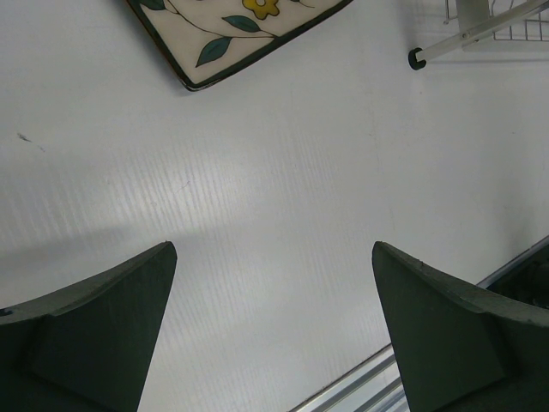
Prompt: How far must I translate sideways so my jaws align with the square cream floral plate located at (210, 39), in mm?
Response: 48 millimeters left.

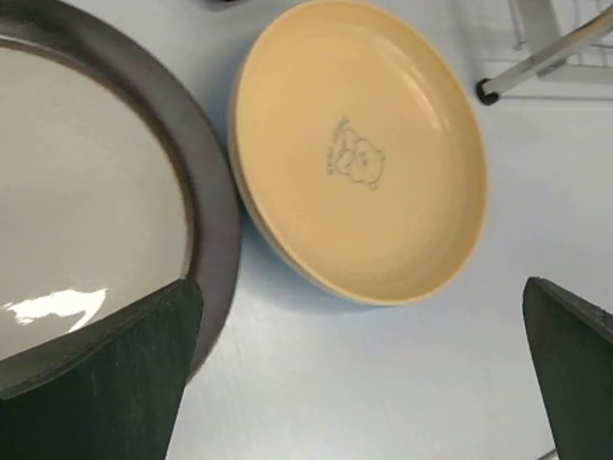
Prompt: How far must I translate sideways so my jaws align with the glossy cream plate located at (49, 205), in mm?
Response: 152 millimeters left.

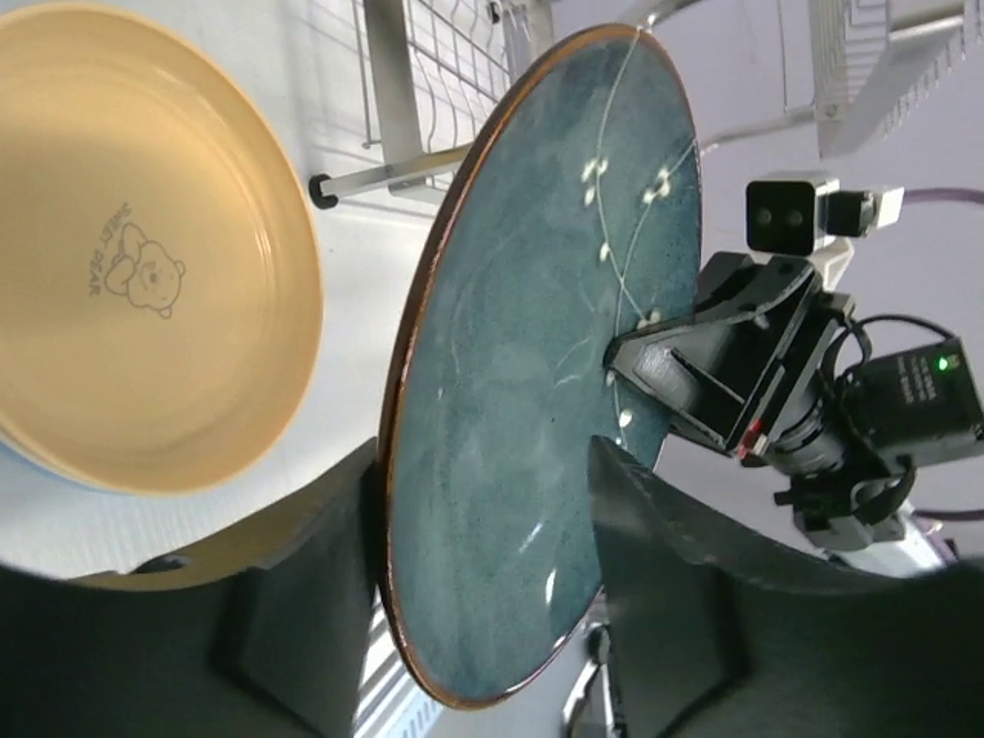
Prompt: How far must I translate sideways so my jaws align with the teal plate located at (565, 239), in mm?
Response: 24 millimeters right.

